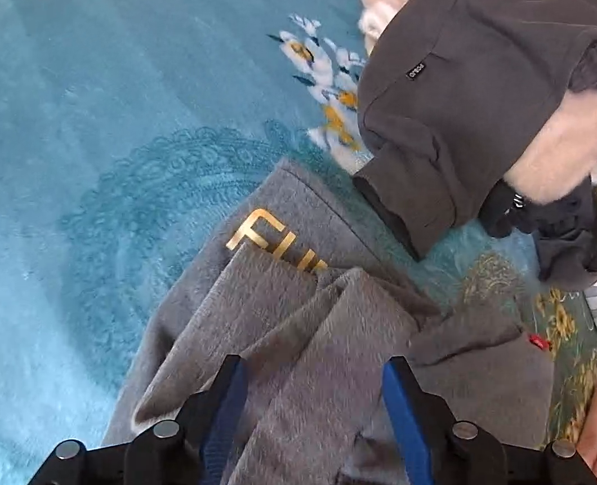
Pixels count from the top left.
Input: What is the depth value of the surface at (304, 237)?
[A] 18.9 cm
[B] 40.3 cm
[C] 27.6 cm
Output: A
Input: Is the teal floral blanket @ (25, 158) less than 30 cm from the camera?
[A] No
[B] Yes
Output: B
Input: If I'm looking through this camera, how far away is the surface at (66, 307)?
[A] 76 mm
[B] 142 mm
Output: B
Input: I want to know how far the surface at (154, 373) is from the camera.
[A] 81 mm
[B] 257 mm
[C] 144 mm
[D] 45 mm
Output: C
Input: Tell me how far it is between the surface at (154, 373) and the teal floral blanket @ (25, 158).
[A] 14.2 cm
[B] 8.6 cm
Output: A
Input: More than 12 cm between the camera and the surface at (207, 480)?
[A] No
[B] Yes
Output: A
